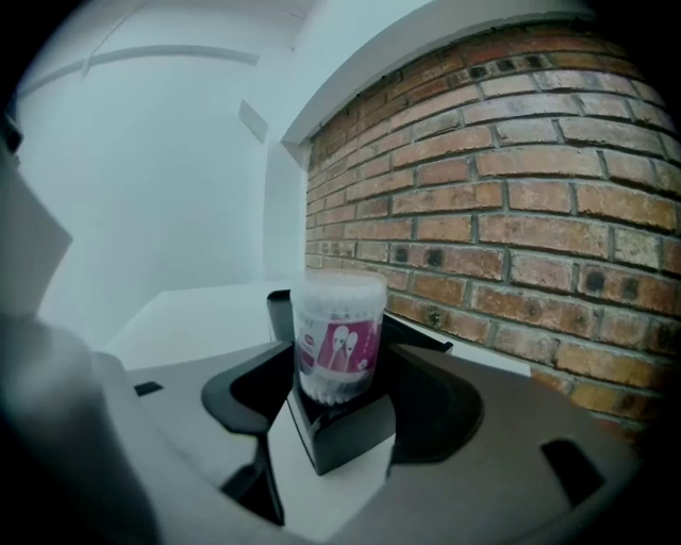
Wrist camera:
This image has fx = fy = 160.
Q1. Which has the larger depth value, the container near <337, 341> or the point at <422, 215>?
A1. the point at <422, 215>

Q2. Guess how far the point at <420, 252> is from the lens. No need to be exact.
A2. around 0.31 m

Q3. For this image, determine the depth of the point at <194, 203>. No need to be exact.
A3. around 0.54 m

